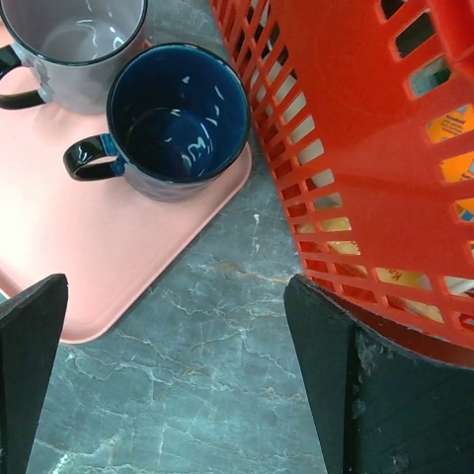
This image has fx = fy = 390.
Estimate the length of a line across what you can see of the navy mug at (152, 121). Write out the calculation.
Physical size ≈ 8.4 cm
Edge pixels: (109, 92), (224, 170)
Apparent size = √((224 − 109)² + (170 − 92)²) = 139 px
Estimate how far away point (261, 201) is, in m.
0.327
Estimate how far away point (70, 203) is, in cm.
30.4
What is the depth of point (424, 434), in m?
0.067
